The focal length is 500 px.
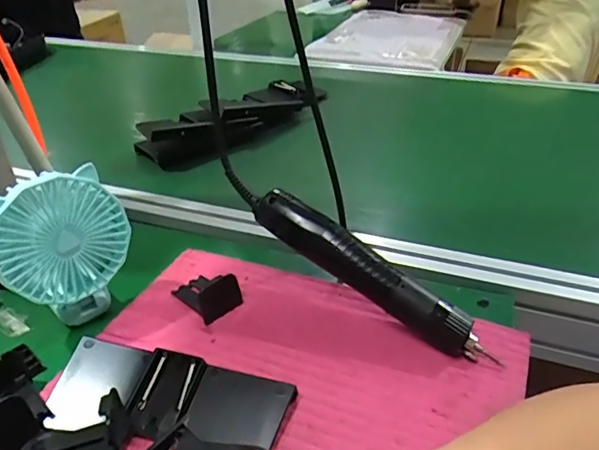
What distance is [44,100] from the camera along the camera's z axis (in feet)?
4.251

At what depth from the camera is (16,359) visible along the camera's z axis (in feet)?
1.179

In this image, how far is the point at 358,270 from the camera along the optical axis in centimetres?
39.4

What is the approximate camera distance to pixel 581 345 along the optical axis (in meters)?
0.460

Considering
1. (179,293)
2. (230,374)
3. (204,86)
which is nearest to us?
(230,374)

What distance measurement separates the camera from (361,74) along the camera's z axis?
0.971 metres

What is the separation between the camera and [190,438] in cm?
28.4

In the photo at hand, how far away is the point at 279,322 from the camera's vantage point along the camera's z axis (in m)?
0.407

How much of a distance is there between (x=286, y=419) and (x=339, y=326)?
94mm

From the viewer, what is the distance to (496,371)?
14.46 inches

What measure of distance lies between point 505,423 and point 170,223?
39.4 centimetres

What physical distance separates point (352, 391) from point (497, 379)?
107mm

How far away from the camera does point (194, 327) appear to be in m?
0.404

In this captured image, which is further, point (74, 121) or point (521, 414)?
point (74, 121)

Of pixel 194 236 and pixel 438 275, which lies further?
pixel 194 236

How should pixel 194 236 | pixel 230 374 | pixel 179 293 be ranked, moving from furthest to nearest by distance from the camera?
1. pixel 194 236
2. pixel 179 293
3. pixel 230 374

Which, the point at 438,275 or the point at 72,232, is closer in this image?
the point at 72,232

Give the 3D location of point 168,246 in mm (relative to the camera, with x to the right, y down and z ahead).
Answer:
(-137, 23, 520)

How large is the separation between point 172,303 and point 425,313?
213 mm

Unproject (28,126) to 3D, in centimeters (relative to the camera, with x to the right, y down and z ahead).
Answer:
(-30.1, -10.9, 55.3)

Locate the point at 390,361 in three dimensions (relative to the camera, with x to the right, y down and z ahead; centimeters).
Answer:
(6.9, 10.4, 37.5)

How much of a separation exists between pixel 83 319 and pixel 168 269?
86 mm

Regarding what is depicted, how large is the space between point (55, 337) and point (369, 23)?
4.312ft
